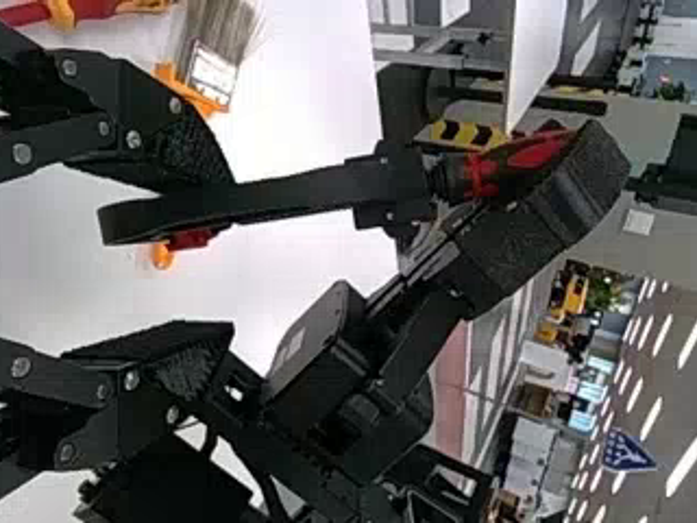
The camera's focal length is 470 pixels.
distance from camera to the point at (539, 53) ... 1.3m.
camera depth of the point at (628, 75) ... 9.9m.
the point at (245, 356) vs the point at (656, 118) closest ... The point at (245, 356).
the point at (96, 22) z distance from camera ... 0.3m.
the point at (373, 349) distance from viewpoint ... 0.2m.
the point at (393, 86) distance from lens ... 2.2m.
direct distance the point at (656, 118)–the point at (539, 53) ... 1.6m.
